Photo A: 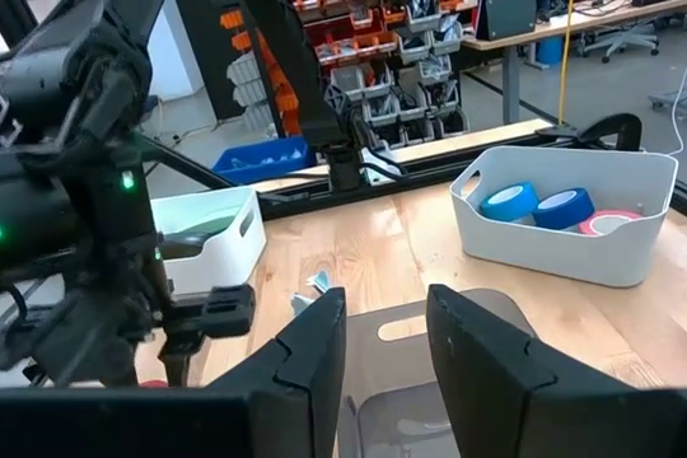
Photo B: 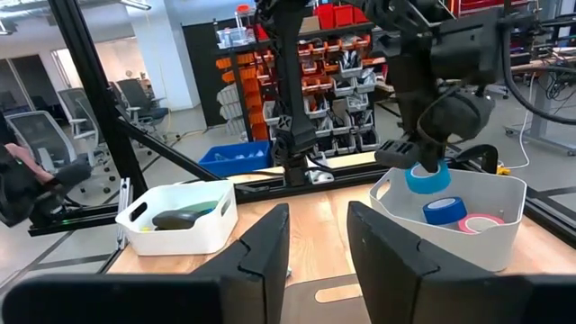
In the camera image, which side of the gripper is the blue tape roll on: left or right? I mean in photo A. right
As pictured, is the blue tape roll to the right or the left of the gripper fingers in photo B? right
